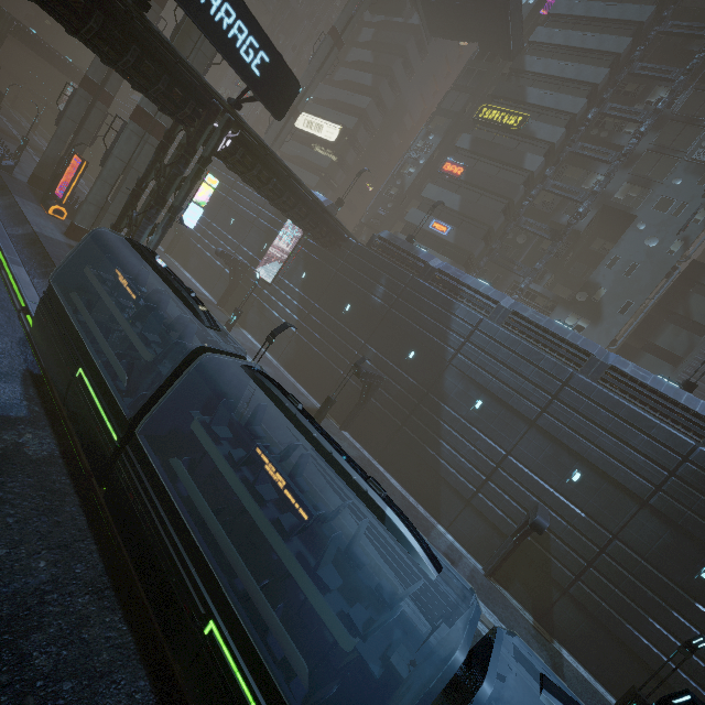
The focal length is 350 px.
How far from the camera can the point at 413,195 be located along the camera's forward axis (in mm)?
41531

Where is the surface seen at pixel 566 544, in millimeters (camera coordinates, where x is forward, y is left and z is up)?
(18547, -11273, -10114)

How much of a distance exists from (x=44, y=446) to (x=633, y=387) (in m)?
25.8

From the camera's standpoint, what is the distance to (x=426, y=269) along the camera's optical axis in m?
25.6

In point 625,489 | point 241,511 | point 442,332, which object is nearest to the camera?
point 241,511

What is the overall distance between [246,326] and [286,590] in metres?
26.7

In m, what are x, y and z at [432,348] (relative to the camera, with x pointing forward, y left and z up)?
(23.78, -5.39, 0.26)

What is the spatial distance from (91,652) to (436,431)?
18.7 m

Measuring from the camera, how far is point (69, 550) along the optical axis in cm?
881

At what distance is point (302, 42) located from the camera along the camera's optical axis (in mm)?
62250

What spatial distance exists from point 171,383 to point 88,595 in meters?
5.15

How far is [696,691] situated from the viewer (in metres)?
15.3

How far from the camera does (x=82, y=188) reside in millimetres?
41969

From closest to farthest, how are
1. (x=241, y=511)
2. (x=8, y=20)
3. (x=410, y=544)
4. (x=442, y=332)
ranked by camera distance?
(x=410, y=544) → (x=241, y=511) → (x=442, y=332) → (x=8, y=20)

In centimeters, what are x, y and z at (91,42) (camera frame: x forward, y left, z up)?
(1376, 1017, 1210)

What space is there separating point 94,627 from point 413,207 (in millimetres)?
42672

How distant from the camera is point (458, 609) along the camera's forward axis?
15.0m

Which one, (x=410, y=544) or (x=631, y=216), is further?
(x=631, y=216)

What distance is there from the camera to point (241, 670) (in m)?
6.16

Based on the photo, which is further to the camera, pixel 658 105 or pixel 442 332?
pixel 658 105

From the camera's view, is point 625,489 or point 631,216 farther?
point 631,216

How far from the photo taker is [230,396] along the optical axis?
10398 millimetres

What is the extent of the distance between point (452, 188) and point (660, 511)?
104 feet
